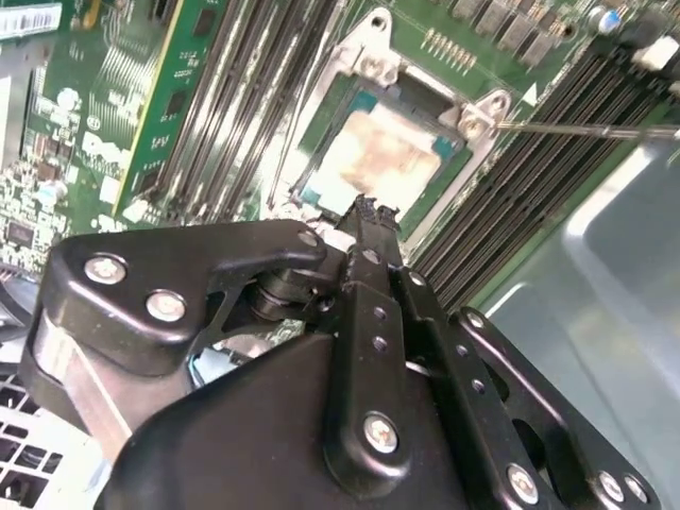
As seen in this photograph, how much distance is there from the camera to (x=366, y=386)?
70mm

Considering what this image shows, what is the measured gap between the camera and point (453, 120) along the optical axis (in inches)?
6.58

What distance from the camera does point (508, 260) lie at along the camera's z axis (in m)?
0.206

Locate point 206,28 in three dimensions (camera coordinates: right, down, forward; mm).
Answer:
(-44, -75, 139)

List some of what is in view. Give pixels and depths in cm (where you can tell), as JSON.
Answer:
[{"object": "thin wire locking lever", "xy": [596, 131]}, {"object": "silvery cpu cover", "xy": [473, 115], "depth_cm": 16.5}, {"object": "pale silver-beige cpu", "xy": [374, 159], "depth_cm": 17.1}]

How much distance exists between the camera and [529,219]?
0.194 m

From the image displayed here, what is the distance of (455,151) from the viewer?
17.3 centimetres

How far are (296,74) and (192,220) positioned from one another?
7.6cm

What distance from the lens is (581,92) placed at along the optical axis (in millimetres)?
162

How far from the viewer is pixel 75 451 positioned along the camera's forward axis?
22.7 cm

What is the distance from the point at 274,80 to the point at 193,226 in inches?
3.55

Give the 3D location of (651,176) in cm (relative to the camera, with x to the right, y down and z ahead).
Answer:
(12.8, -3.1, 16.9)

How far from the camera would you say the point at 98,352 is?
0.217 feet

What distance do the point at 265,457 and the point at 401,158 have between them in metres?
0.136

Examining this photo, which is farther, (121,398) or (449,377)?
(449,377)

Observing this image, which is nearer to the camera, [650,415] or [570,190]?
[650,415]

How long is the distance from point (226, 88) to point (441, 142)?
87 millimetres

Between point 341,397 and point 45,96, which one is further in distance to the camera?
point 45,96
